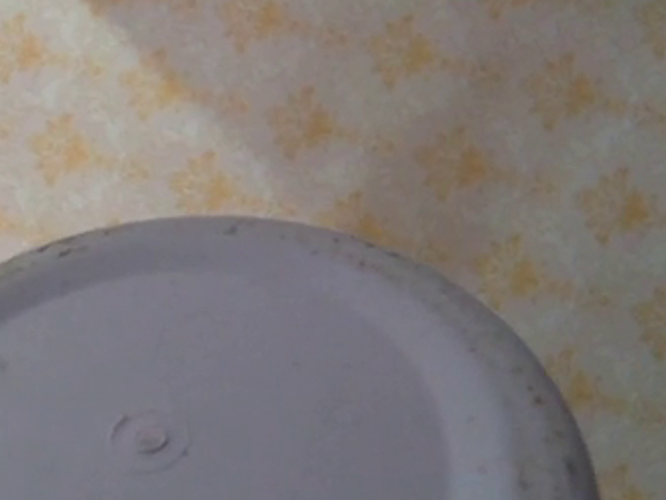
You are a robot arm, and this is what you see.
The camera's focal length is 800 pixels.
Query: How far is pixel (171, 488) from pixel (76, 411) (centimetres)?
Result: Roughly 1.3 cm
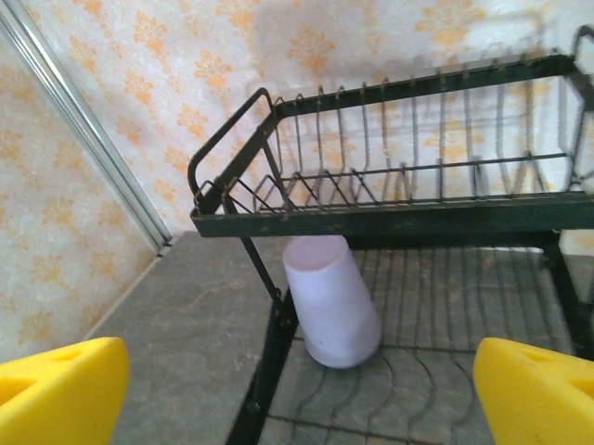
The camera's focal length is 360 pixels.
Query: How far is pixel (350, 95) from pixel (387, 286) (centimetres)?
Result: Roughly 23.9 cm
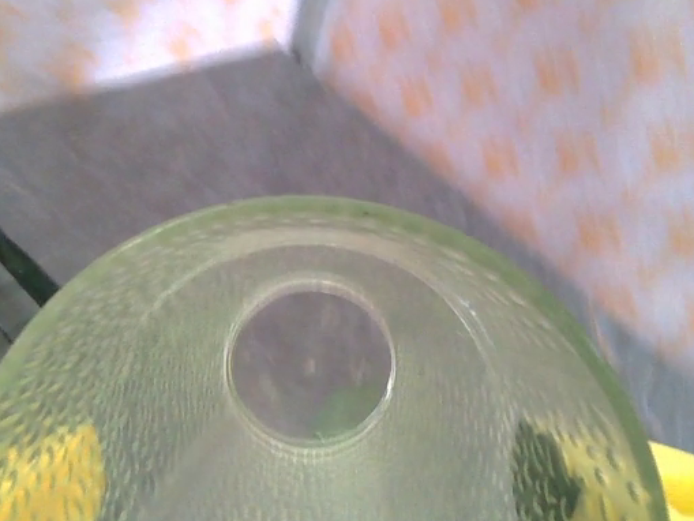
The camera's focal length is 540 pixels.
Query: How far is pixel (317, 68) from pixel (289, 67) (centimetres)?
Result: Roughly 7.9 cm
